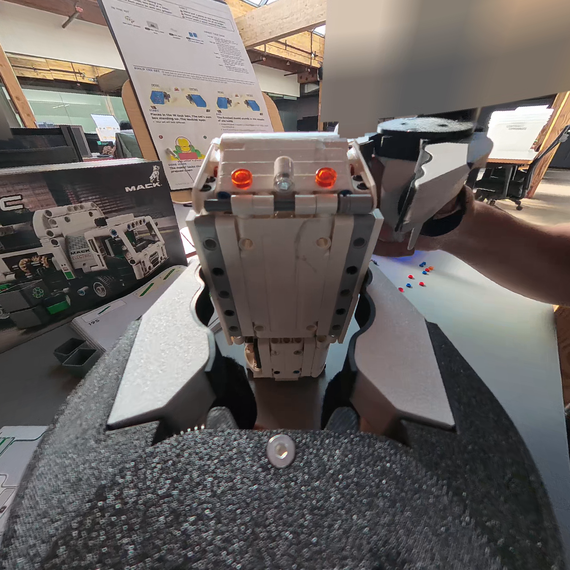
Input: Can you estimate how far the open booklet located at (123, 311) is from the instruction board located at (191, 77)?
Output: 19.4 in.
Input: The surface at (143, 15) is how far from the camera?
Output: 18.3 in.
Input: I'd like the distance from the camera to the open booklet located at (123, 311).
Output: 13.8 in.
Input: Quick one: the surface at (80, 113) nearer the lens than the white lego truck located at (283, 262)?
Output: No.
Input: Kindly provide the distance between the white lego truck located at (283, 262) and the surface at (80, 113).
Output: 287.6 in.
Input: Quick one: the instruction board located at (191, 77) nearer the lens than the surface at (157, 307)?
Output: No.
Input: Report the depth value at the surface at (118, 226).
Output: 13.9 in.
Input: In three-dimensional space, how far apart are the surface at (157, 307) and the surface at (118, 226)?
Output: 13.3 in.
